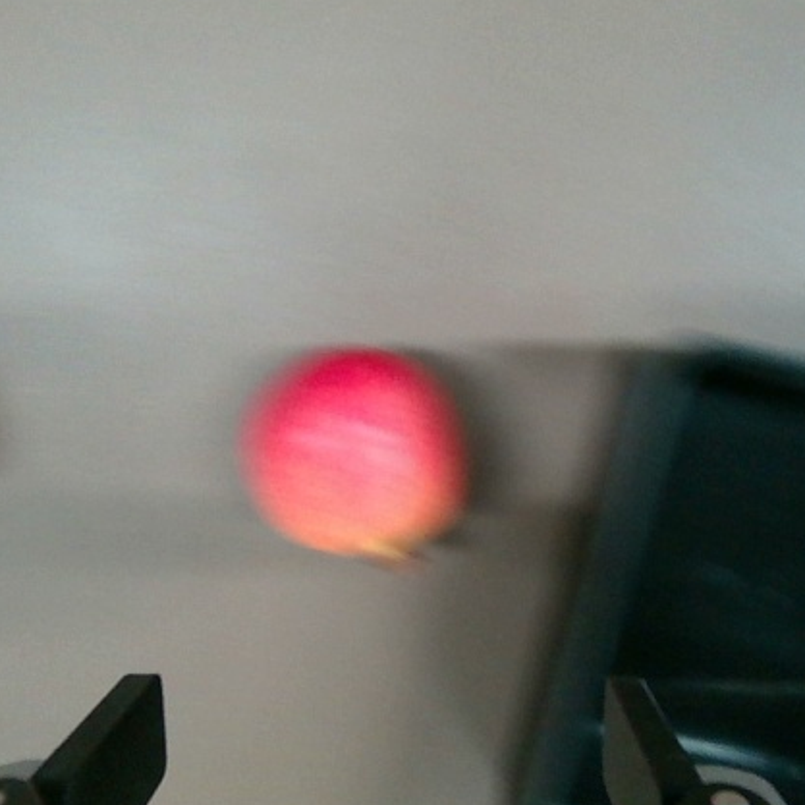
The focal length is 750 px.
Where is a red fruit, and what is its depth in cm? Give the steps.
Position in the image: (356, 454)
Endpoints: (344, 552), (365, 351)
Size in the image = √((365 − 344)² + (552 − 351)²) = 202 px
Actual size ≈ 7.3 cm
Distance from the camera = focal length × actual size ÷ size in the image = 750 × 7.3 ÷ 202 = 27.1 cm
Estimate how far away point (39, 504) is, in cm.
33.8
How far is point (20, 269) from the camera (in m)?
0.315
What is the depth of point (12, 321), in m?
0.320
